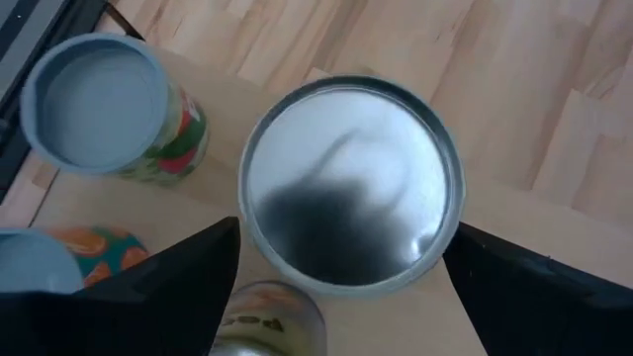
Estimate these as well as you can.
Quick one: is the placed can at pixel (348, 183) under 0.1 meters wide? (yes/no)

yes

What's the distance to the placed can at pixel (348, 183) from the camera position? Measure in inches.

3.6

